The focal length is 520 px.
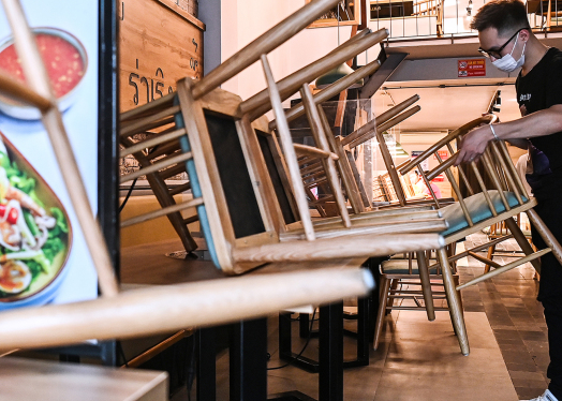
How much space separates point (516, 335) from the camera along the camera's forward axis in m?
3.53

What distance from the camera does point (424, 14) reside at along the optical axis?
11388 mm

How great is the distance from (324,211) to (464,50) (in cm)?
531

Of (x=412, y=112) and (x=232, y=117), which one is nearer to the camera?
(x=232, y=117)

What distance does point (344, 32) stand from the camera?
7.75 meters

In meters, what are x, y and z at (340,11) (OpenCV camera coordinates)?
(1.03, -3.26, 8.81)

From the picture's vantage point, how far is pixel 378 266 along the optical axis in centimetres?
354

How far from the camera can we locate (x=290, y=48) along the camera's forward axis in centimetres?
783

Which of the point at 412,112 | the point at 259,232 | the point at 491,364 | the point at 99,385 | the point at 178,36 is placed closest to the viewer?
the point at 99,385

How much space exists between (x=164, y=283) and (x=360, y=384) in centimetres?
186

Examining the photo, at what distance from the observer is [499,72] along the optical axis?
7.73m

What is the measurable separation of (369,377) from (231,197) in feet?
6.45

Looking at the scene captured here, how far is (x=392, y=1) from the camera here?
9.36 m

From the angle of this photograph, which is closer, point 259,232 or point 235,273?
point 235,273

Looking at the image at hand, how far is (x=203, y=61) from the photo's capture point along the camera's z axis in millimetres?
5004

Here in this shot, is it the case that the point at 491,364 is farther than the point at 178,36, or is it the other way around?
the point at 178,36

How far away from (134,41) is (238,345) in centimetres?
312

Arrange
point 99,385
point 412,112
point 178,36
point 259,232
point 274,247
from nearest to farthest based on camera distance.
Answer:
point 99,385 < point 274,247 < point 259,232 < point 412,112 < point 178,36

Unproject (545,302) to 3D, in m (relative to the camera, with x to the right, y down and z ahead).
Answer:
(1.06, 0.41, 2.04)

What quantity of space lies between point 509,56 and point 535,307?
2922 mm

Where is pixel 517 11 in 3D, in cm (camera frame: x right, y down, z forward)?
(106, -85, 223)

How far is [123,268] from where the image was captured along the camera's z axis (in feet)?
4.49

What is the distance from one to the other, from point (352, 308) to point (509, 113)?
9.44m
